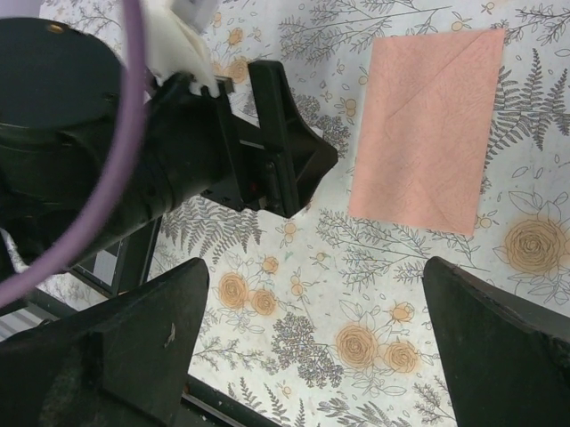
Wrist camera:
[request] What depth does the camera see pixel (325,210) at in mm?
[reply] 366 mm
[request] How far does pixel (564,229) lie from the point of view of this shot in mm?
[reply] 264 mm
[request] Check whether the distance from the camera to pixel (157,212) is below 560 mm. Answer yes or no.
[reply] yes
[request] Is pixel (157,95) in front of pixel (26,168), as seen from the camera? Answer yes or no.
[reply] no
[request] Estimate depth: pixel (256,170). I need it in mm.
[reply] 258 mm
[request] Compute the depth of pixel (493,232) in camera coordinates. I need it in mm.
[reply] 289 mm
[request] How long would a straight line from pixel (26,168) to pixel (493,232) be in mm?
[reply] 296 mm
